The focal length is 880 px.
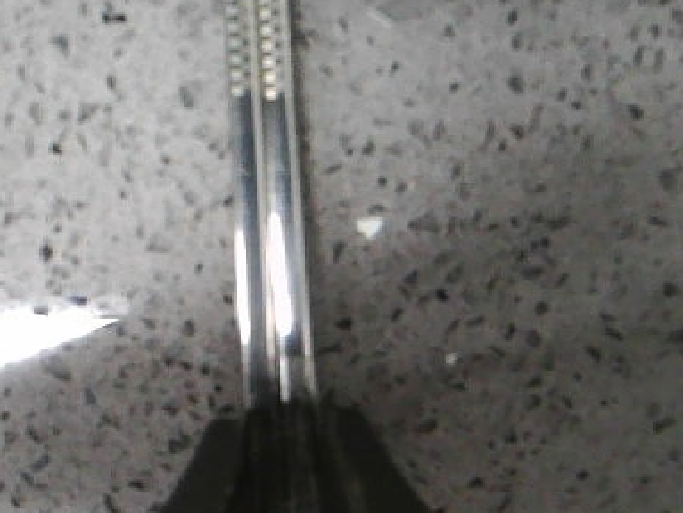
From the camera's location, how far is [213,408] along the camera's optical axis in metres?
0.123

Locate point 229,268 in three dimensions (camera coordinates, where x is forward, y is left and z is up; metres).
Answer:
(0.120, 0.015, -0.002)

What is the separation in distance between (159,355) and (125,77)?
3.8 centimetres

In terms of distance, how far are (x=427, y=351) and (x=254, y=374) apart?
0.024 meters

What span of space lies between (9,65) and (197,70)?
0.025 m

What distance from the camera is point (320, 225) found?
12.0 centimetres

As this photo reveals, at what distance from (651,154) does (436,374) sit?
41mm

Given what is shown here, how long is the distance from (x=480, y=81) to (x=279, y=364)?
47 millimetres

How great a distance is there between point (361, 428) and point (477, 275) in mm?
28

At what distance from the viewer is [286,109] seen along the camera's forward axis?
0.116m

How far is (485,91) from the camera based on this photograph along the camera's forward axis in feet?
0.388

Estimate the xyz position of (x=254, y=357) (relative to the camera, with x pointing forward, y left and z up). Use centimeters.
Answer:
(12.1, 1.2, -1.4)

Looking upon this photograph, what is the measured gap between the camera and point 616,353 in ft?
0.413

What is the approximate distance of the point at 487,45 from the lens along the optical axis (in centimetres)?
11.7

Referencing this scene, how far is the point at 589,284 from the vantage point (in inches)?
4.88

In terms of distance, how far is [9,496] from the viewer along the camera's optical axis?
123 millimetres

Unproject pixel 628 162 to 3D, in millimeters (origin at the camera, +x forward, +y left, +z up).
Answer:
(121, -38, 13)

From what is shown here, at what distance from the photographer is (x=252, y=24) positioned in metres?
0.114
